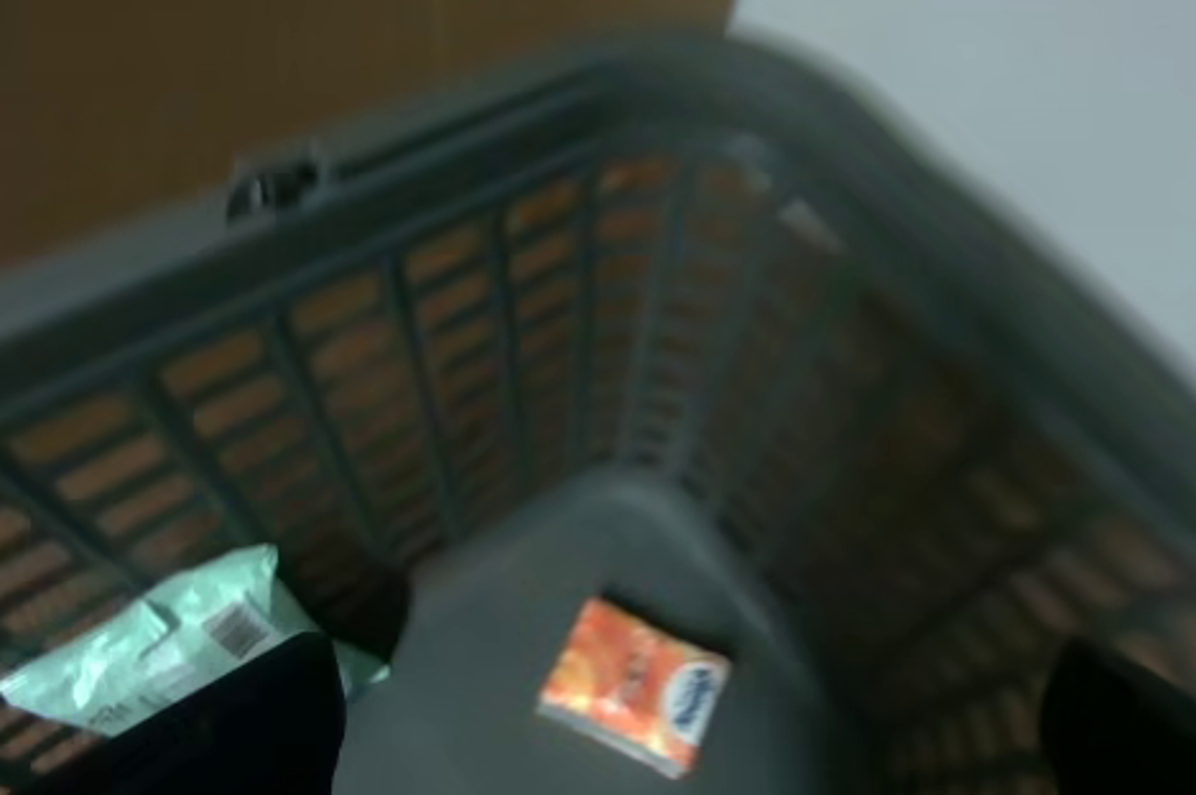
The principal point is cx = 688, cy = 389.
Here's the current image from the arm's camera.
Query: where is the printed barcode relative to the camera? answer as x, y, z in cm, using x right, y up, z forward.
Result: (-15.5, -8.3, 28.3)
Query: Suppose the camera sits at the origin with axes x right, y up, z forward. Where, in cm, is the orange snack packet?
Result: (-2.5, -13.7, 38.5)
